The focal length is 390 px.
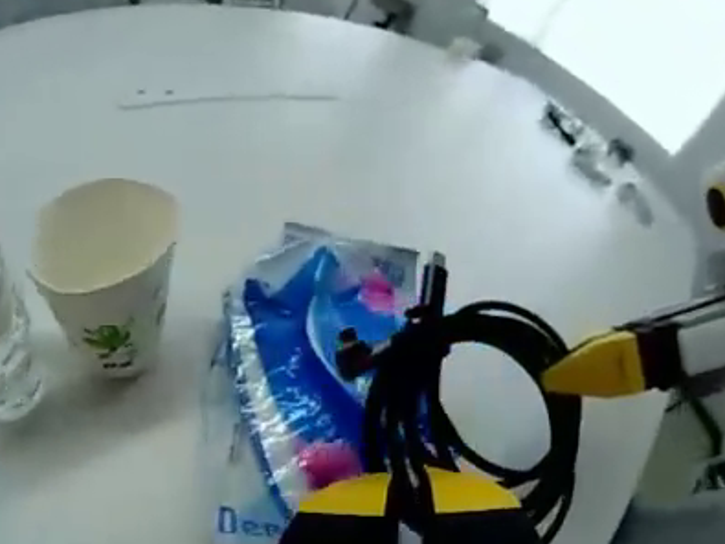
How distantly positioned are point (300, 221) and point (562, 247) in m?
0.341

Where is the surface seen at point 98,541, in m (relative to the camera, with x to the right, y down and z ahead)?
(-0.124, 0.115, 0.113)

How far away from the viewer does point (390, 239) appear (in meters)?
0.326

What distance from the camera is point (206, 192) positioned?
289 mm

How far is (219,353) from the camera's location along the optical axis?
7.40 inches

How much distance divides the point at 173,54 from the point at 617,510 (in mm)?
740

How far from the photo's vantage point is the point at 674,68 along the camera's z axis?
1440 mm

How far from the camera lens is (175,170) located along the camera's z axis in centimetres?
29.4

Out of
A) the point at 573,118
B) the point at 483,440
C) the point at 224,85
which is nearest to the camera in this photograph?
the point at 483,440

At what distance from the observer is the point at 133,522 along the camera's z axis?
0.415 feet

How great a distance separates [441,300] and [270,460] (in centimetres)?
10.6

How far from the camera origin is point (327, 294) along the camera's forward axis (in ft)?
0.724

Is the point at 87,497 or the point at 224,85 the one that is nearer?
the point at 87,497

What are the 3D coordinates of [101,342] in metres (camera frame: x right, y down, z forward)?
(-0.115, 0.028, 0.141)

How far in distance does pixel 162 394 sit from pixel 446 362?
0.595 feet

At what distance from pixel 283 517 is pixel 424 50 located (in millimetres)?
1238

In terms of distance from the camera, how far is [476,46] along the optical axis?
119.2 centimetres

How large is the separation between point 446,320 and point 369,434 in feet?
0.187

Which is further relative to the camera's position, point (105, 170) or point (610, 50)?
point (610, 50)

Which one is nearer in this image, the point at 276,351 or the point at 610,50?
the point at 276,351

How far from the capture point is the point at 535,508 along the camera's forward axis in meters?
0.130

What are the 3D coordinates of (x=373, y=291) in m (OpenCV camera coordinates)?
(0.007, 0.012, 0.251)

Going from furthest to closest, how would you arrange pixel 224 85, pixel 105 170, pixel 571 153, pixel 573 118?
pixel 573 118 → pixel 571 153 → pixel 224 85 → pixel 105 170
